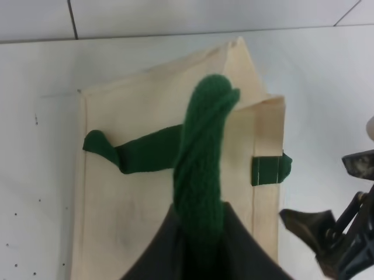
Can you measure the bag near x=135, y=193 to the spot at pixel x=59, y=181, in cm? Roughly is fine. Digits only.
9
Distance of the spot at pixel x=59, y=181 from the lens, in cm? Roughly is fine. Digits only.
42
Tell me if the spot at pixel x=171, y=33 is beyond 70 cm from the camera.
no
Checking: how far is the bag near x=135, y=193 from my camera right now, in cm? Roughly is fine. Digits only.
41
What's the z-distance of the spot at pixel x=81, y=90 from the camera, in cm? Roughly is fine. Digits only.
44
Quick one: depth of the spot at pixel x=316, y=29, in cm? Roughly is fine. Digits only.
52
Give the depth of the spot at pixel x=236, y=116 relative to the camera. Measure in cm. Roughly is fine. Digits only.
43
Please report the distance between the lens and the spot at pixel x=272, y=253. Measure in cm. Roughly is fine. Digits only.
44
